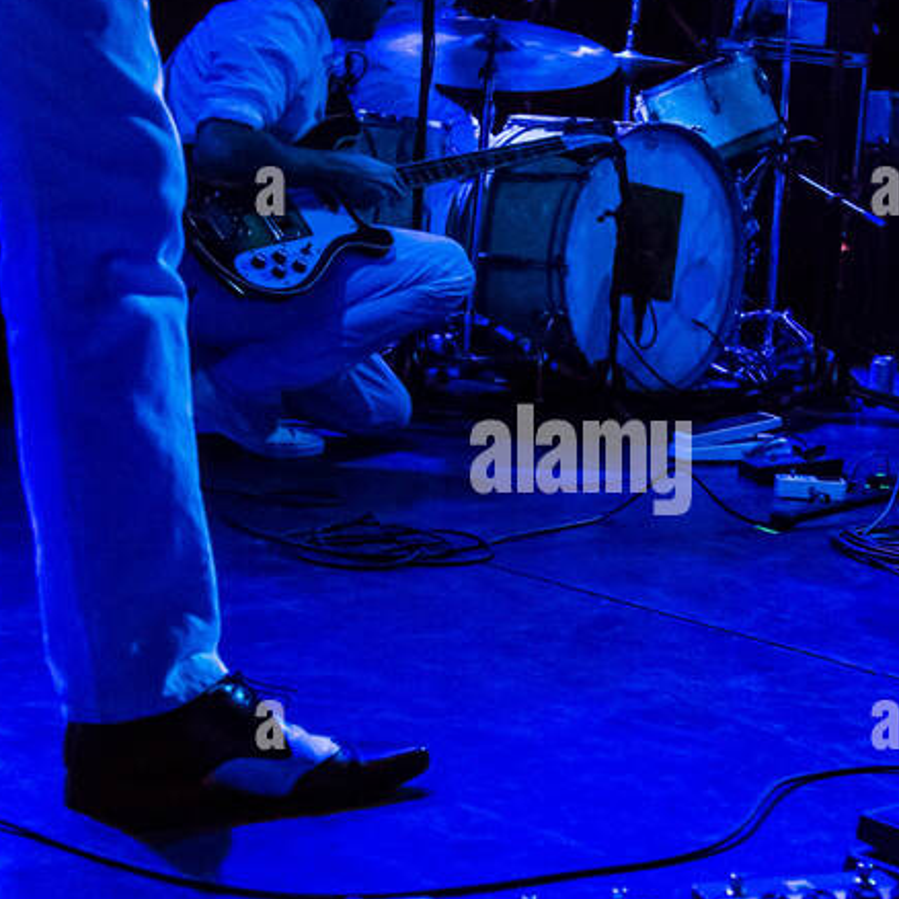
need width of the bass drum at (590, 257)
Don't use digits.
Fifty-seven centimetres.
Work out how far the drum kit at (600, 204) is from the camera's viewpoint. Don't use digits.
Four hundred thirty-one centimetres.
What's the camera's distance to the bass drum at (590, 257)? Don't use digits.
Four hundred thirty-five centimetres.
